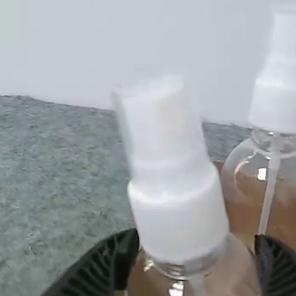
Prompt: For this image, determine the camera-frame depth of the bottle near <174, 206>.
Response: Roughly 8.5 cm

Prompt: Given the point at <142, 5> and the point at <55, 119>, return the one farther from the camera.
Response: The point at <55, 119>

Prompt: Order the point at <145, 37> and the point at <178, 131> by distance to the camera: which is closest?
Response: The point at <178, 131>

